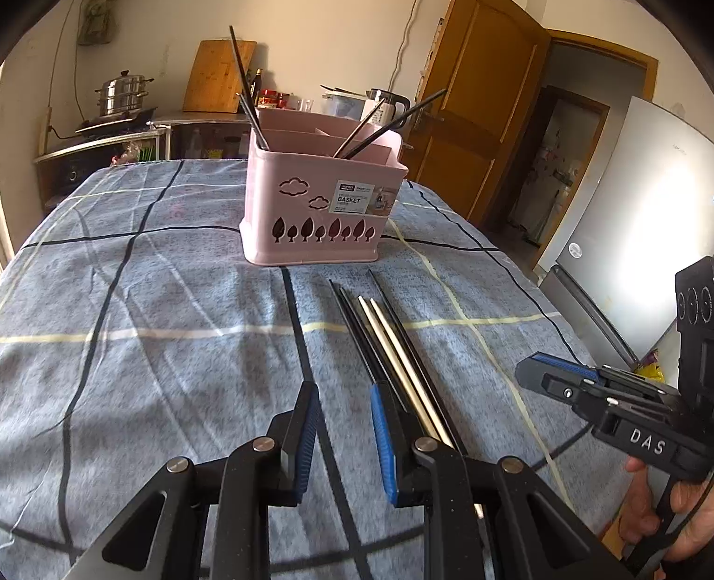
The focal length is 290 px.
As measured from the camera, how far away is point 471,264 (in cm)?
38.5

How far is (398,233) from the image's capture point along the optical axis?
1.294 ft

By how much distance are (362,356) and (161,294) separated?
0.17m

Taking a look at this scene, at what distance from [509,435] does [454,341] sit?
9.8cm

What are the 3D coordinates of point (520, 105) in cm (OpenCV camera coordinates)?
(103.9, -119.9, 132.6)

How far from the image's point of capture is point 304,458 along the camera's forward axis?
0.246 feet

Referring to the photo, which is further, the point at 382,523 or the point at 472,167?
the point at 472,167

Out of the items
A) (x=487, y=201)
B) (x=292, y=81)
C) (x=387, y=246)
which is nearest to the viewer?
(x=387, y=246)

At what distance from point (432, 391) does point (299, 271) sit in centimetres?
15.7

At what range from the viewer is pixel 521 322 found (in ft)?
1.01

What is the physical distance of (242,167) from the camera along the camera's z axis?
0.47 m

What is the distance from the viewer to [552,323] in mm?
328

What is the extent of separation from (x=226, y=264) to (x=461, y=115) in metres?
1.61

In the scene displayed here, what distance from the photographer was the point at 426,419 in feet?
0.58

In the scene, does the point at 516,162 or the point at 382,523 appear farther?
the point at 516,162

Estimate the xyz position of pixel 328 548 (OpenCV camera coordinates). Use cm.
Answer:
(-1.3, 12.8, 9.9)

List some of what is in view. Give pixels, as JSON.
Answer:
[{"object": "fridge", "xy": [644, 232]}]

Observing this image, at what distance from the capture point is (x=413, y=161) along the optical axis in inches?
56.94
